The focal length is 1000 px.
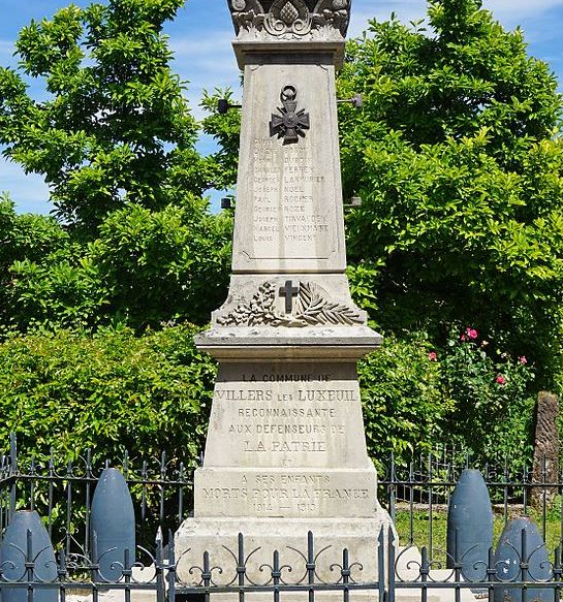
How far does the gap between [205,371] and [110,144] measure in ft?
15.6

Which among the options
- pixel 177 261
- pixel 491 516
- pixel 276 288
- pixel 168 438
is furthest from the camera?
pixel 177 261

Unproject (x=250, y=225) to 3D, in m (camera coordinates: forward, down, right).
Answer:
(7.14, -0.54, -0.22)

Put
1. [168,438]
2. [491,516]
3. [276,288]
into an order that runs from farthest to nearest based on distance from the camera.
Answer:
1. [168,438]
2. [491,516]
3. [276,288]

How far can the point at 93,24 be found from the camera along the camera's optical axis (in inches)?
550

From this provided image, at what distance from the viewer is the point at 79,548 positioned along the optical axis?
9839 millimetres

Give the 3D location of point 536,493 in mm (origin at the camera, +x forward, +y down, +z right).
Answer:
(13227, 2559, 3398)

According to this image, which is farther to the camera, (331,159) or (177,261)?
(177,261)

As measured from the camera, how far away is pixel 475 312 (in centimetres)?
1461

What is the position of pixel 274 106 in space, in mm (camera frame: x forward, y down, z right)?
(7185, -1390, -52)

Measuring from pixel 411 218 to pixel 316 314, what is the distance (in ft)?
20.3

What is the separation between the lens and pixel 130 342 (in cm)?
1081

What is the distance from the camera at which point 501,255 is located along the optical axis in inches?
510

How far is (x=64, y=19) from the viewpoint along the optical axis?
46.3 ft

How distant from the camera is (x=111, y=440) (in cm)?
1006

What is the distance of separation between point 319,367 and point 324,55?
2249mm

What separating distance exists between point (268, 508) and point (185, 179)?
309 inches

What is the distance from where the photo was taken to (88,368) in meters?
10.1

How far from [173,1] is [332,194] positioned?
745 cm

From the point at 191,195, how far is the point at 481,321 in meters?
4.69

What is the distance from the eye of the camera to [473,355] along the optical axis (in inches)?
538

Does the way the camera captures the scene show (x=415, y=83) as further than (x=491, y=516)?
Yes

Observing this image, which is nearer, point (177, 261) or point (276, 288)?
point (276, 288)
